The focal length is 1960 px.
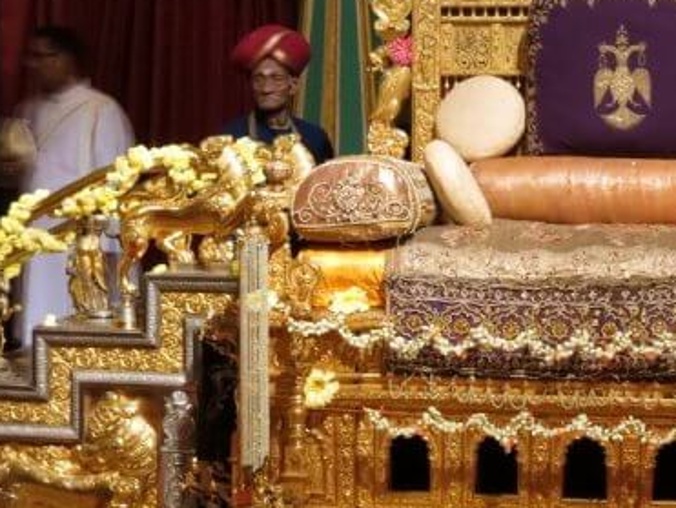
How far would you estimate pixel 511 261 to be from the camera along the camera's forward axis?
5.20 metres

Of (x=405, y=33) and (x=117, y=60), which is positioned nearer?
(x=405, y=33)

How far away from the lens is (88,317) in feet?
18.5

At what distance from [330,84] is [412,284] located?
11.9ft

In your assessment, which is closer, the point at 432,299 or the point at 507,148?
the point at 432,299

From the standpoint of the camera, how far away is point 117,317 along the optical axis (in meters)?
5.62

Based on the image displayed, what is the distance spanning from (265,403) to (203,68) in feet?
13.9

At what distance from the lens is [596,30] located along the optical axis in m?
6.18

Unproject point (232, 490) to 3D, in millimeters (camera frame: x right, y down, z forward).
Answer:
(-278, 623, 5153)

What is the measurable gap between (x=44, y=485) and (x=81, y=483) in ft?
0.36

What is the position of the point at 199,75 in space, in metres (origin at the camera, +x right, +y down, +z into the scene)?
(-0.64, -0.83, 9.09)

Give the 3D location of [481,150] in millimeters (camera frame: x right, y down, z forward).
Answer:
(457, -329, 6195)

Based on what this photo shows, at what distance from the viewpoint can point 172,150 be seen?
570 centimetres

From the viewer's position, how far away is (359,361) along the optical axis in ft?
16.9

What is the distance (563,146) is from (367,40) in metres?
2.67

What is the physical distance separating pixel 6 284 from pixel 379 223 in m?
1.25

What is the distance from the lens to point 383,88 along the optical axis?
6503 millimetres

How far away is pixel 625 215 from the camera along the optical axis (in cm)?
591

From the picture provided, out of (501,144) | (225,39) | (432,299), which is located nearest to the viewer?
(432,299)

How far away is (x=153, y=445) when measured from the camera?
5.45 m

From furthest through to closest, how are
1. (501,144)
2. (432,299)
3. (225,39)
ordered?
(225,39)
(501,144)
(432,299)

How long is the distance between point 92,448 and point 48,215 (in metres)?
0.80
